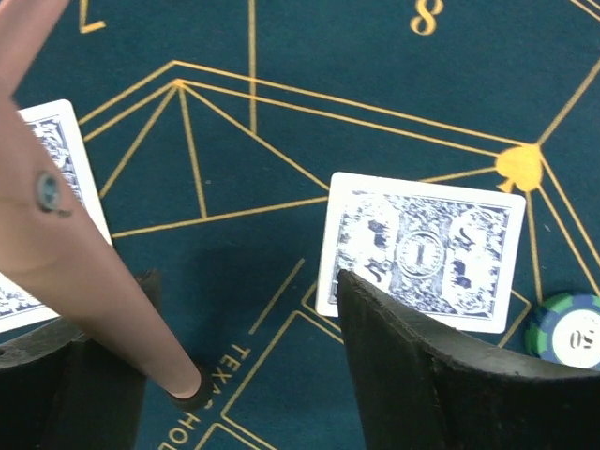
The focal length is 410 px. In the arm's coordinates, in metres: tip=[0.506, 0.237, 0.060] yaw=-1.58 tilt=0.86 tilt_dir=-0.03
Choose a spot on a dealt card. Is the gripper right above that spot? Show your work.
Dealt card: at (425, 236)
Spot straight below the gripper: (245, 293)
Error right in the picture ≈ 0.080 m
Error up in the picture ≈ 0.025 m
Picture right, in the arm's axes = (cos(yaw), sin(yaw)) = (cos(-1.58), sin(-1.58)) = (-0.009, -1.000)
Picture up, in the arm's axes = (-sin(yaw), cos(yaw)) = (1.000, -0.009)
Move = error right · picture right + error up · picture up = 0.080 · (-0.009, -1.000) + 0.025 · (1.000, -0.009) = (0.024, -0.080) m
New position = tip + move = (0.506, 0.237) + (0.024, -0.080) = (0.530, 0.157) m
Distance to move = √(0.024² + (-0.080)²) = 0.084 m
Lined up (within 0.02 m)? 0.084 ≥ 0.02, so no
